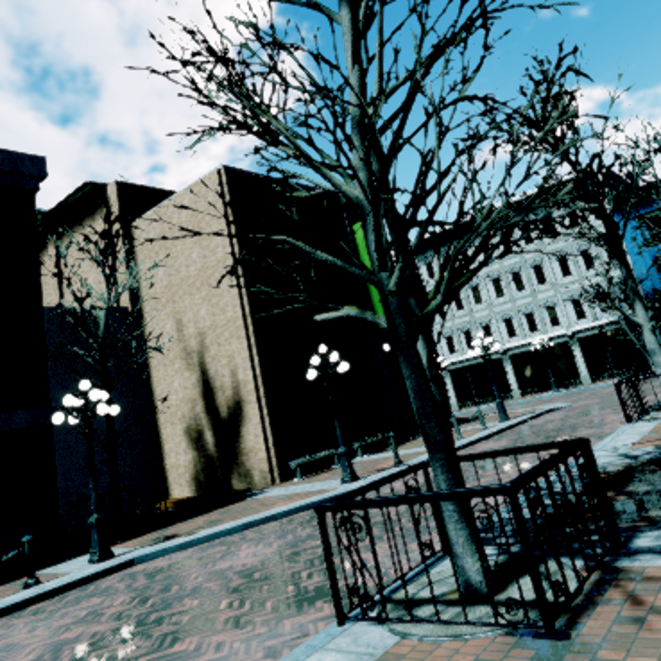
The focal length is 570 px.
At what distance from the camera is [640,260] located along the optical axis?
1387 inches

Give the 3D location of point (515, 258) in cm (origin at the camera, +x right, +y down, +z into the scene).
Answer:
(1336, -545, 4089)

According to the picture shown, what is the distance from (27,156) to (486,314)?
3382 cm

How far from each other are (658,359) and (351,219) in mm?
16224

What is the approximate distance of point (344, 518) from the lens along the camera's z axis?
5.60 m

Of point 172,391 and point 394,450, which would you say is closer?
point 394,450

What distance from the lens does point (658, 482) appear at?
8.18 meters

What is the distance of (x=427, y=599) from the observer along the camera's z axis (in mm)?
5780

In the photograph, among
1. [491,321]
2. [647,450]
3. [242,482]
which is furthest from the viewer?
[491,321]

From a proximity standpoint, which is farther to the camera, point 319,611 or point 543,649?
point 319,611

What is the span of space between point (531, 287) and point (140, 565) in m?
34.2

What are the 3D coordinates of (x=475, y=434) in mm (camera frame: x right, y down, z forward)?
(5240, 3529, 21358)

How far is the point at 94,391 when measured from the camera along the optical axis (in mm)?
12757

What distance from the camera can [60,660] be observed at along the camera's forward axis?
23.8ft

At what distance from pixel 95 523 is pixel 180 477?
35.7ft

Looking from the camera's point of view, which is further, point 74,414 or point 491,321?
point 491,321

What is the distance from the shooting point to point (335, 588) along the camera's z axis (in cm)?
567

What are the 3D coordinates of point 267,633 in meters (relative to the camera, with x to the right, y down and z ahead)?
(-0.64, 3.02, 6.44)

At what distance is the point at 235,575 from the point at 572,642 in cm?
598

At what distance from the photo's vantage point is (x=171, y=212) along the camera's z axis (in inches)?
925

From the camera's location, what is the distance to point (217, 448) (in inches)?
861

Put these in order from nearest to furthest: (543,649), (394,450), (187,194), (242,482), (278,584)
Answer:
(543,649) → (278,584) → (394,450) → (242,482) → (187,194)

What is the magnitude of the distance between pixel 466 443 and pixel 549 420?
15.4 ft
